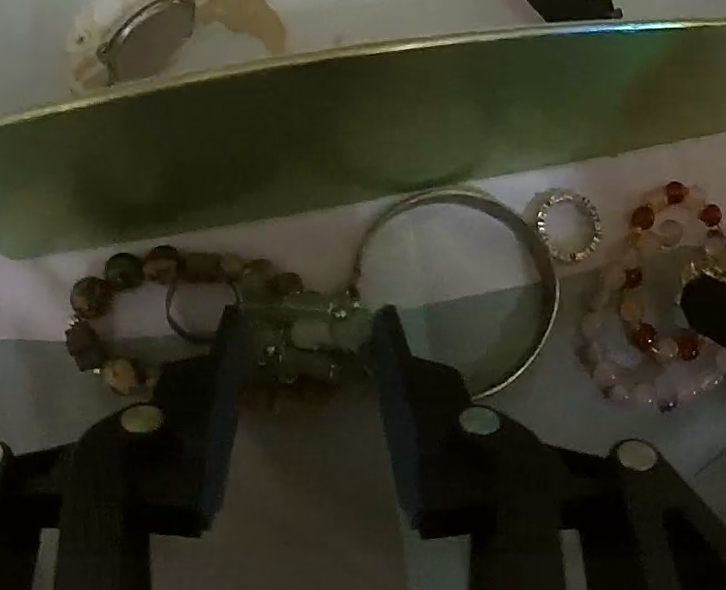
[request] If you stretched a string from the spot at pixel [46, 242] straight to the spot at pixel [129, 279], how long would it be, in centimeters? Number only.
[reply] 2.5
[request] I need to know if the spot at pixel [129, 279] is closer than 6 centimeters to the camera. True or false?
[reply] False
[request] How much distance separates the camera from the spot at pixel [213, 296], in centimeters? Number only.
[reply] 13.7
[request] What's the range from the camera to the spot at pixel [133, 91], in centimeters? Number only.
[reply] 7.0
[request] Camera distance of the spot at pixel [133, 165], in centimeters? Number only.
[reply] 9.2
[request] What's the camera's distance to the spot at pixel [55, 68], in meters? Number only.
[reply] 0.143
